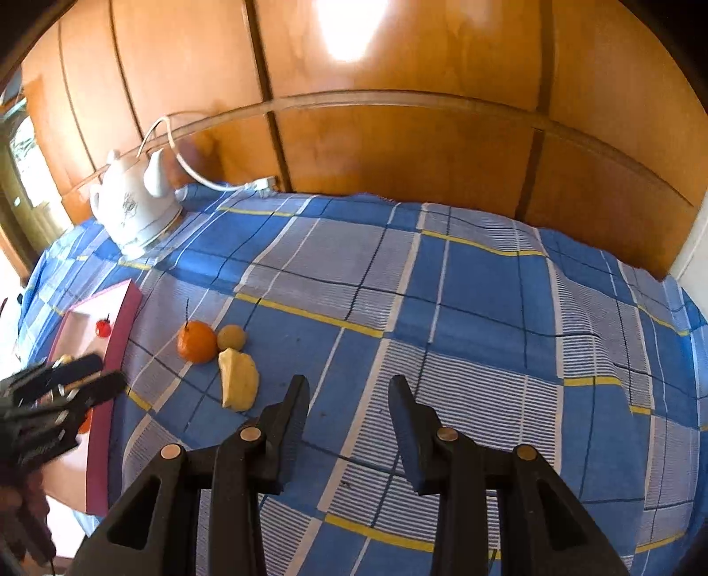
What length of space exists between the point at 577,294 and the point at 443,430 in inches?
11.02

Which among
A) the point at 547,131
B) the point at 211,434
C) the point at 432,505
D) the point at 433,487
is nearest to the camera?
the point at 433,487

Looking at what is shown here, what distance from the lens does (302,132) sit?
0.347 meters

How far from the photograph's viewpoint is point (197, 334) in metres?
0.217

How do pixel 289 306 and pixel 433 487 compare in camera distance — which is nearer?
pixel 433 487

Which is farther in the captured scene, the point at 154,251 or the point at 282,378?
the point at 154,251

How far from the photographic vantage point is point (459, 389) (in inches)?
7.80

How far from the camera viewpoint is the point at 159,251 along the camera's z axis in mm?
356

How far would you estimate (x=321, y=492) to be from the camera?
159 millimetres

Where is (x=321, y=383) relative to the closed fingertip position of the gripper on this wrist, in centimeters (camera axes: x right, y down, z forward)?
(-2.3, 2.3, 8.5)

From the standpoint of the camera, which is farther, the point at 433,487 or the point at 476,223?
the point at 476,223

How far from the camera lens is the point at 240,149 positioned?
1.290ft

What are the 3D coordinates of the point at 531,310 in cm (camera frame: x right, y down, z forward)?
(18.6, 0.1, 23.3)

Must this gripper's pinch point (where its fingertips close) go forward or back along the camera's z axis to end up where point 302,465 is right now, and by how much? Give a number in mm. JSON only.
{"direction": "forward", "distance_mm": 44}

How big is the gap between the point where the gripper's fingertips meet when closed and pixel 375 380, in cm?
8.6

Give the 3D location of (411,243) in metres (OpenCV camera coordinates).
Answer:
(0.073, -0.076, 0.306)

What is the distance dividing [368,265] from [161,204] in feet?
1.215

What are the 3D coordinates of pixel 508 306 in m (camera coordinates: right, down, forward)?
(0.160, -0.003, 0.240)

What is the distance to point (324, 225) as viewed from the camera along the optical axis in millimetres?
345

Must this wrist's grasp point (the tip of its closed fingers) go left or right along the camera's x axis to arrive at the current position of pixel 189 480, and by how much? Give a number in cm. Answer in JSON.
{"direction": "left", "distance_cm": 4.7}

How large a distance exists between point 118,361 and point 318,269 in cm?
26.0

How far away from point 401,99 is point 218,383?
0.387 m

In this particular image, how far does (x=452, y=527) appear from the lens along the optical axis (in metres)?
0.041

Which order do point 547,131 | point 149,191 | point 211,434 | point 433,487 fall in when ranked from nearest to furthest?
point 433,487
point 211,434
point 547,131
point 149,191

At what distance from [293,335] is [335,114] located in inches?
12.07

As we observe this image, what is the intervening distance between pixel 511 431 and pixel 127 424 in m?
0.332

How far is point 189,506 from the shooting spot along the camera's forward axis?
0.050 meters
